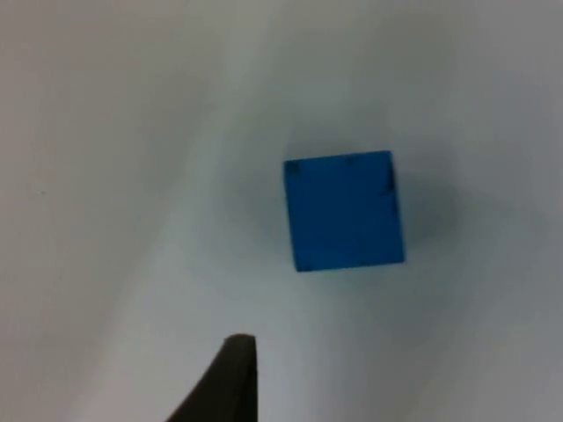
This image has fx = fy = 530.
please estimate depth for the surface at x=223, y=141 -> 29 centimeters.
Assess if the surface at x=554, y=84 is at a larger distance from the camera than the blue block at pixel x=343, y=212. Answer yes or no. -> Yes.
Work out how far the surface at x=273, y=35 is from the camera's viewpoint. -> 29 centimeters.
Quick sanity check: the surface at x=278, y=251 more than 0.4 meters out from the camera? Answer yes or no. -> No.
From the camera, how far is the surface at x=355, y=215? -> 23 centimeters.
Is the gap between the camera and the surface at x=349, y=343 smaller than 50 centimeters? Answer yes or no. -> Yes.
